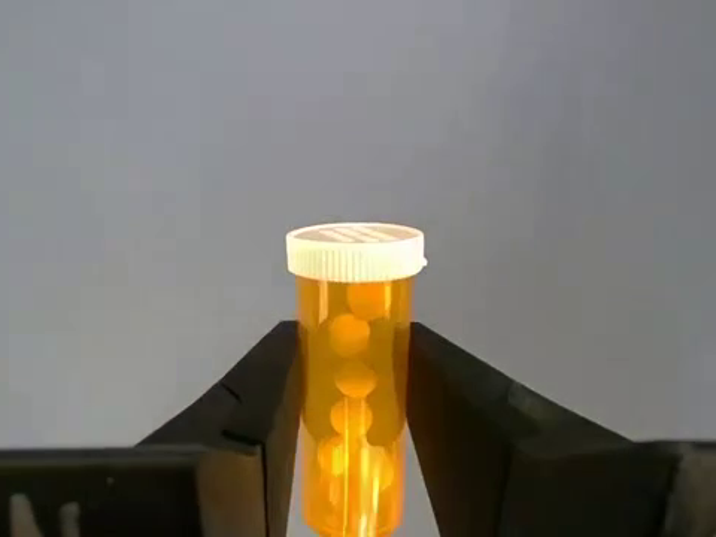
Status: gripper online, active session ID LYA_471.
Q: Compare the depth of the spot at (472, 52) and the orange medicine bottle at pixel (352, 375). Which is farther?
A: The spot at (472, 52)
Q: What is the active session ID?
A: The active session ID is LYA_471.
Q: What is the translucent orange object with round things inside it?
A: It is a pill bottle.
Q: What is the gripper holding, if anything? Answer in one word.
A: Bottle
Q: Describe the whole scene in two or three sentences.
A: A dark two-fingered gripper holds a translucent orange pill bottle upright between its jaws. The bottle has a white ribbed cap and several round objects inside it. The background is a plain, blurry grey surface.
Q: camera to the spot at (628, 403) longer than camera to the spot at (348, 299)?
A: Yes
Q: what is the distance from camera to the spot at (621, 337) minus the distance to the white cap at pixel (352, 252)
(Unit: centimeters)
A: 11.6 cm
